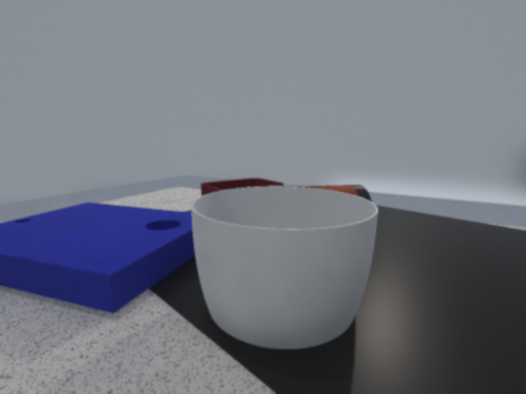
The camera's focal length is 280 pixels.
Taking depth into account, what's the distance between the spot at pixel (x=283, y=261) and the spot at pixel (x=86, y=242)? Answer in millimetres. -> 194
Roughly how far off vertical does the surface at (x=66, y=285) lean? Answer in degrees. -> 0
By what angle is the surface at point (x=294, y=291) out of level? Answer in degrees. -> 85
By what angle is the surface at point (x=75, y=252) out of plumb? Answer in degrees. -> 90
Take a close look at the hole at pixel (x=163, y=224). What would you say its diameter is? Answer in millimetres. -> 37
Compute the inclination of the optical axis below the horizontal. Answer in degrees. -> 12
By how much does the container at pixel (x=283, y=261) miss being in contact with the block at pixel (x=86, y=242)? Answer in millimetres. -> 44
